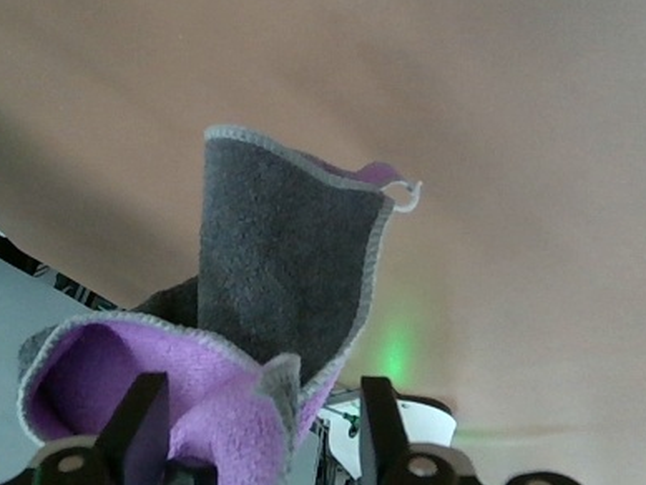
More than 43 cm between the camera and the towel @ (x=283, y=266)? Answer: No.
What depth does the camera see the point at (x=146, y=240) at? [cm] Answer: About 71 cm from the camera.
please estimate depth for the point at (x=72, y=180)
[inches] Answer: 25 in.
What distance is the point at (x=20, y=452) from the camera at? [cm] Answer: Roughly 127 cm from the viewpoint.
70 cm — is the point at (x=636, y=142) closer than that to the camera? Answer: Yes.
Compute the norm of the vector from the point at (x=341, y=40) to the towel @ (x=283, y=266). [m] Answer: The distance is about 0.25 m.
